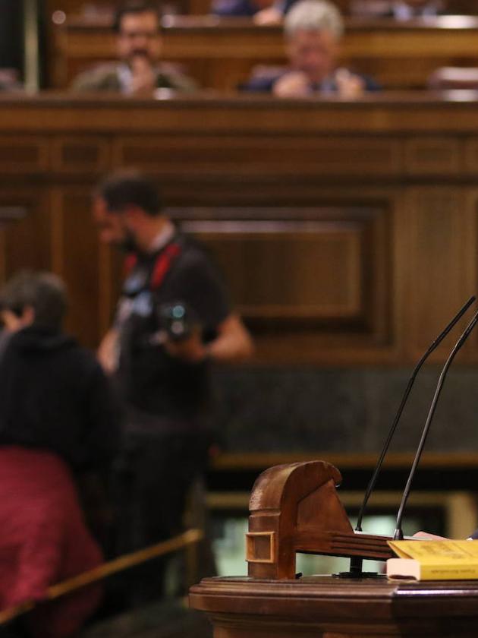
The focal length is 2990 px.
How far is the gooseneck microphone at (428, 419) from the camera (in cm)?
410.2
